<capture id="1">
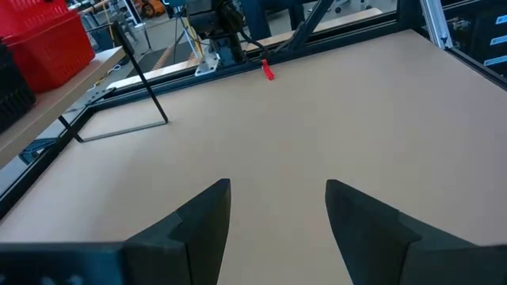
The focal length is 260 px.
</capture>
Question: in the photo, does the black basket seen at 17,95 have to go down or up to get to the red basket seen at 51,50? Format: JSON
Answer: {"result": "up"}

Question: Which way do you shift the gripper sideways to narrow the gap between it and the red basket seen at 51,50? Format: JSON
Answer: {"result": "left"}

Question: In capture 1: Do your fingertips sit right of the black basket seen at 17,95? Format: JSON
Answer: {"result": true}

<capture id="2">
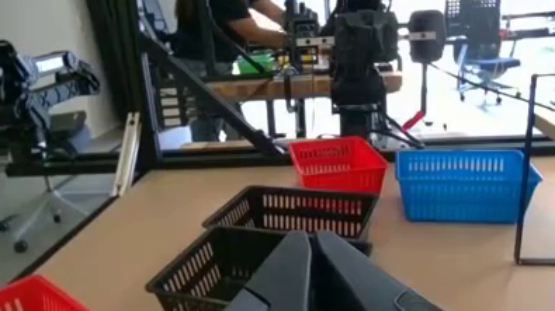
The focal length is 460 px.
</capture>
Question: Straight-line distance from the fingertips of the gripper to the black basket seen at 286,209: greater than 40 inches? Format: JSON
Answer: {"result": false}

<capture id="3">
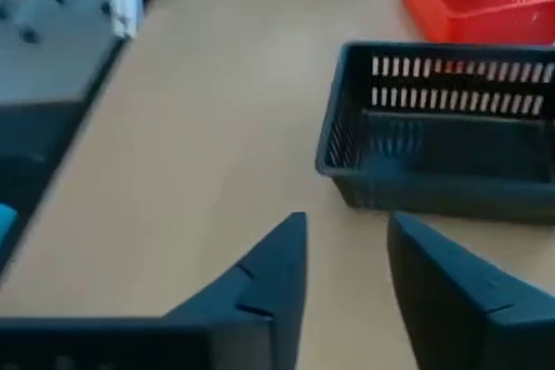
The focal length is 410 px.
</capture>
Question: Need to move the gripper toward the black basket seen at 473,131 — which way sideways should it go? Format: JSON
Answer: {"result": "right"}

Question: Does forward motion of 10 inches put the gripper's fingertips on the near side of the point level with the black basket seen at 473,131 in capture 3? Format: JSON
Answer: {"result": false}

